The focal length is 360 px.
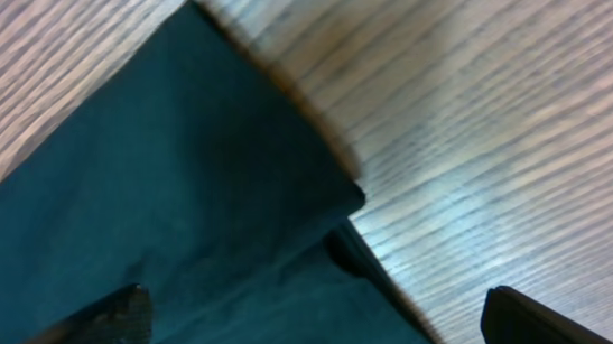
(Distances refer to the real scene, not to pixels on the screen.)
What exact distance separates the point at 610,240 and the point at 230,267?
198 millimetres

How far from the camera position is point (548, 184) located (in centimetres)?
16.9

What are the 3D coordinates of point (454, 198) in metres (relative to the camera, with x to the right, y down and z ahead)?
(0.072, 0.013, 0.174)

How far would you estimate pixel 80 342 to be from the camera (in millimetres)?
68

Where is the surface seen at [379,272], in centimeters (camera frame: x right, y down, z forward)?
(3.9, 5.4, 19.5)

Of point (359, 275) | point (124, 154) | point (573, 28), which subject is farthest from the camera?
point (359, 275)

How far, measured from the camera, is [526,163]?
0.540 ft

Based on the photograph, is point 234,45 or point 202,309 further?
point 202,309

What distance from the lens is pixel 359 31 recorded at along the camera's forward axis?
14.4 cm

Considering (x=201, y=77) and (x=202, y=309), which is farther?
(x=202, y=309)

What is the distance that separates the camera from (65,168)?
0.564ft

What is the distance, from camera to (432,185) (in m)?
0.172

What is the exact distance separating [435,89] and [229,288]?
0.147m

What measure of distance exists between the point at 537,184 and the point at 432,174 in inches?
2.03

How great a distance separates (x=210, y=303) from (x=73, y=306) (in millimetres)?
79

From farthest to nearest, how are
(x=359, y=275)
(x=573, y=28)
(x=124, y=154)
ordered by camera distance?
(x=359, y=275), (x=124, y=154), (x=573, y=28)

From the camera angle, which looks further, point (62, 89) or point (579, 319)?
point (579, 319)

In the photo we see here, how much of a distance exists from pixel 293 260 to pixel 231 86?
94 millimetres

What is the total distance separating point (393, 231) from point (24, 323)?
221mm

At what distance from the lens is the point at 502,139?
160 mm

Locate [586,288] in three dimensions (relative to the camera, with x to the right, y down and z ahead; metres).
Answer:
(0.155, 0.065, 0.195)

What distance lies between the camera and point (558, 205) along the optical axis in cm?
17.3

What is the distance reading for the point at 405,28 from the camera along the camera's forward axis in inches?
5.61
